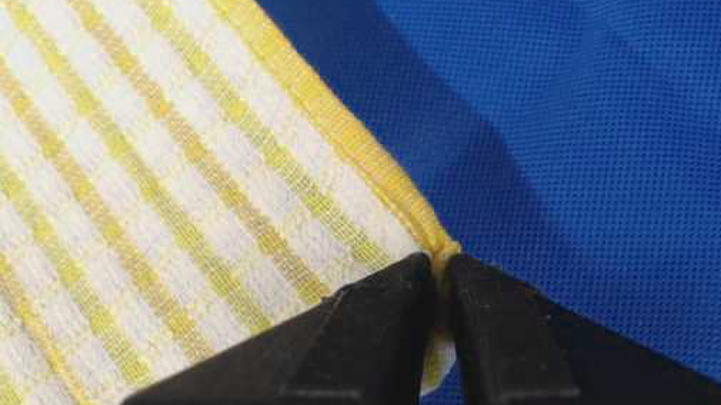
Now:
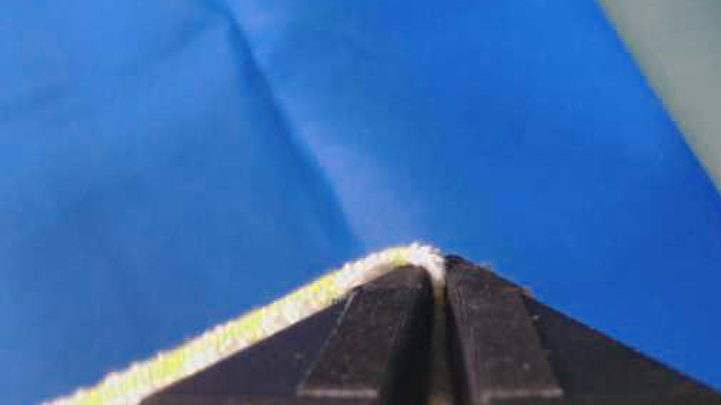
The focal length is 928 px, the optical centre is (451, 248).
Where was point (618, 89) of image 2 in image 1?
out of view
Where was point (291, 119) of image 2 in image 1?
out of view
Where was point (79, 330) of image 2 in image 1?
out of view
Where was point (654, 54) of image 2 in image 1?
out of view
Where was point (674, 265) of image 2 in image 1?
out of view
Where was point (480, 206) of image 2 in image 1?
out of view
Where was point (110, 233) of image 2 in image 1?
out of view
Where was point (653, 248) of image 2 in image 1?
out of view
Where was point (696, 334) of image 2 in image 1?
out of view
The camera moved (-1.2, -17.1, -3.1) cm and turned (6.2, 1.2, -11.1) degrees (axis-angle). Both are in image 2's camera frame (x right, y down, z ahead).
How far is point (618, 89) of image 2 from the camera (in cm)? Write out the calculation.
Match in image 1: out of view, so can't triangulate
Depth ~ 35.3 cm
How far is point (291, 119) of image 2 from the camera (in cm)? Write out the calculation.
Match in image 1: out of view, so can't triangulate
Depth ~ 34.8 cm
